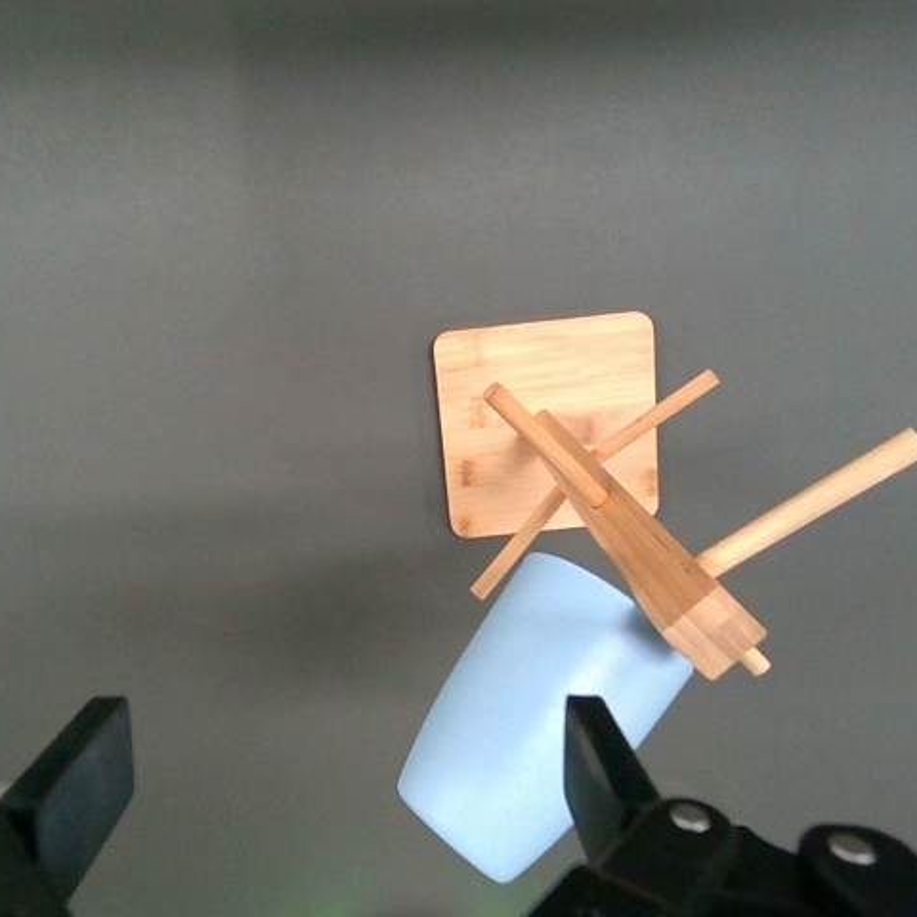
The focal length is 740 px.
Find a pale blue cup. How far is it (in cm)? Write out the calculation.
Pixel: (560, 635)
Edges: (443, 837), (624, 596)
Span in the image = sqrt((624 - 443)^2 + (837 - 596)^2) = 301 px
Actual span ≈ 10.7 cm
Depth = focal length * actual span / span in the image = 740 * 10.7 / 301 = 26.3 cm
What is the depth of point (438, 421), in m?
0.569
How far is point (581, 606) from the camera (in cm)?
27.0
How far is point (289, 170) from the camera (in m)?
0.531
